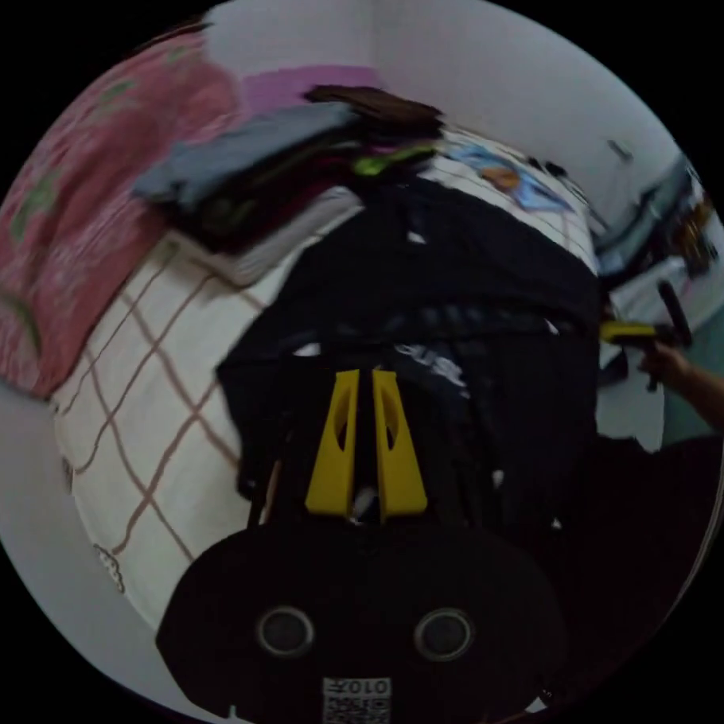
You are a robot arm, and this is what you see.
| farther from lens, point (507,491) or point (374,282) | point (374,282) |
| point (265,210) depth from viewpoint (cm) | 30.2 |
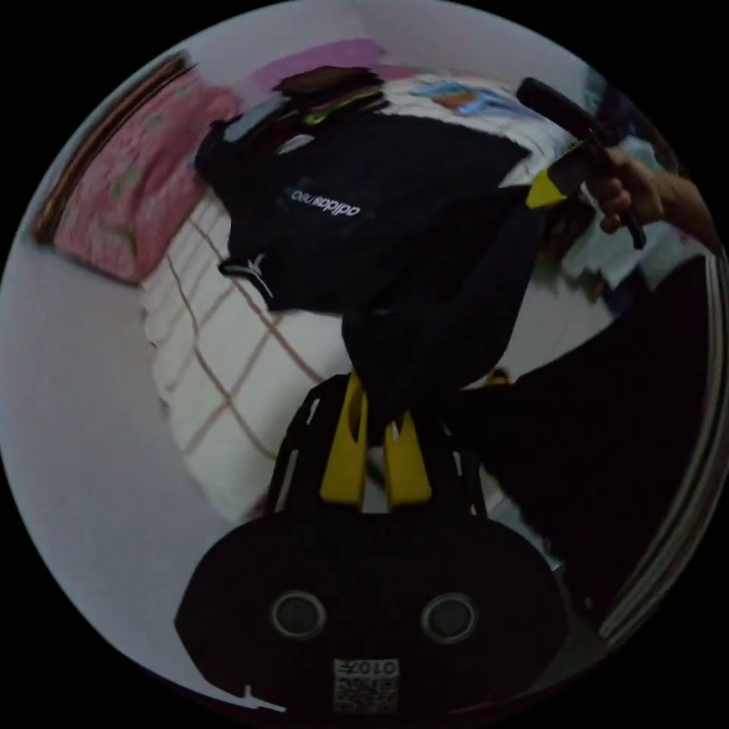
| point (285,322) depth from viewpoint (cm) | 46.2 |
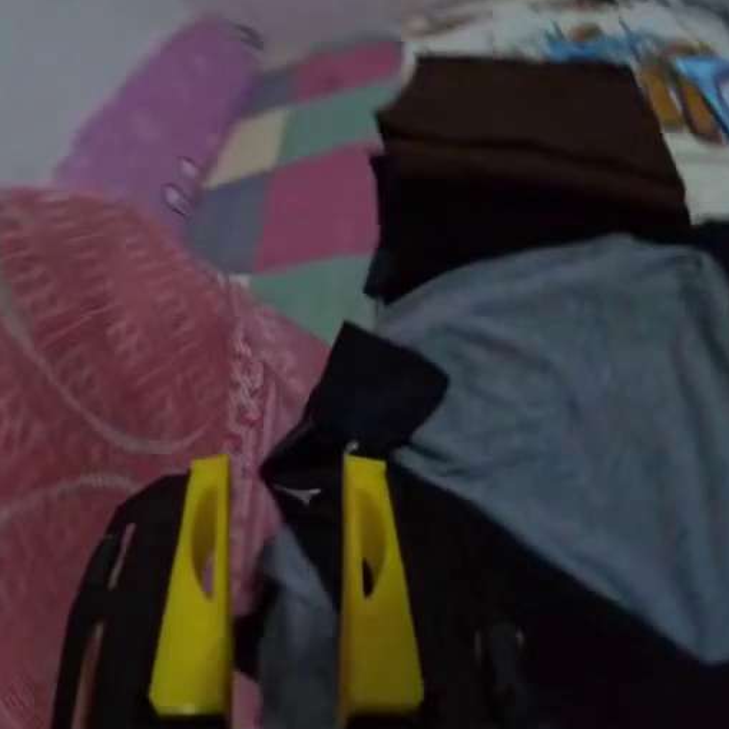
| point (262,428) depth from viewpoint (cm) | 43.6 |
